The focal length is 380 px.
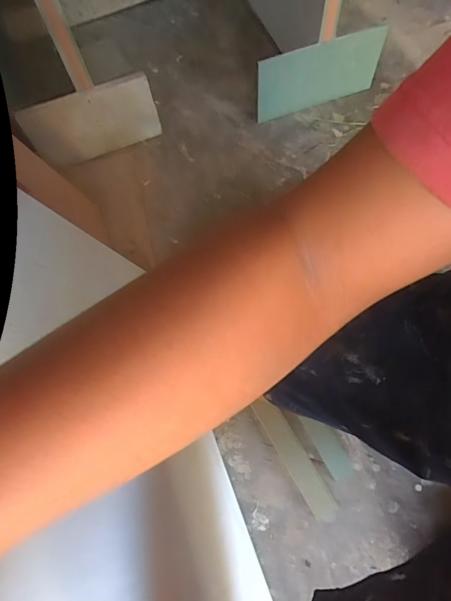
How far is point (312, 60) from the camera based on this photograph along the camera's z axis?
2.529 feet

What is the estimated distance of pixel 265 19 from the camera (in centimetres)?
125.8

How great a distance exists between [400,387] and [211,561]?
0.306m

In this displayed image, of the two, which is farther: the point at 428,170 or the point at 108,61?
the point at 108,61

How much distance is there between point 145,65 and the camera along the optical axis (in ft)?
3.310

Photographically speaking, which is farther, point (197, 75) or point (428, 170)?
point (197, 75)

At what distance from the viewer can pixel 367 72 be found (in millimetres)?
846

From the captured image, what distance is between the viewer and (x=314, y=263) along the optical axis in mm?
172

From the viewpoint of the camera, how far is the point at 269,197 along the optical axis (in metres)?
0.802

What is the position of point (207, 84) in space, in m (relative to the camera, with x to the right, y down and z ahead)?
(-0.044, -0.517, 0.912)

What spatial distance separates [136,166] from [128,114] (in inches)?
4.10

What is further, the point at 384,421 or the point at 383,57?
the point at 383,57

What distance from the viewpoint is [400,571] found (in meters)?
0.322

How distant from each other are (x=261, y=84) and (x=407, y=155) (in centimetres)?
77.9

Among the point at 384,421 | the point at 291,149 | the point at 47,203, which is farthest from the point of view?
the point at 291,149

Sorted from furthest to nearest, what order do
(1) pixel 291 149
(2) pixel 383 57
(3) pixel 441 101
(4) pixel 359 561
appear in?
(2) pixel 383 57 > (1) pixel 291 149 > (4) pixel 359 561 > (3) pixel 441 101

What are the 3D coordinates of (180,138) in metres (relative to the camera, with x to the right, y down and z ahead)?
(-0.104, -0.376, 0.881)

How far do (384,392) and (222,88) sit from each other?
81.1 cm

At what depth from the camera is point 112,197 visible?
2.558 feet

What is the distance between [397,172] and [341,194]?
23 mm

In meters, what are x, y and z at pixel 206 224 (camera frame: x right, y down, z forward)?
(-0.040, -0.157, 0.787)

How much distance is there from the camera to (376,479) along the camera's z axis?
0.573 metres

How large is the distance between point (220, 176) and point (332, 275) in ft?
2.329
